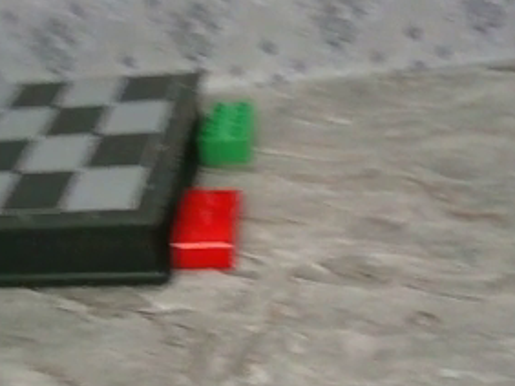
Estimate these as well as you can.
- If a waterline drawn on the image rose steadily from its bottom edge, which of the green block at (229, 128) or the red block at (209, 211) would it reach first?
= the red block
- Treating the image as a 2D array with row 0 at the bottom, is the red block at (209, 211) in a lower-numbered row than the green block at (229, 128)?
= yes
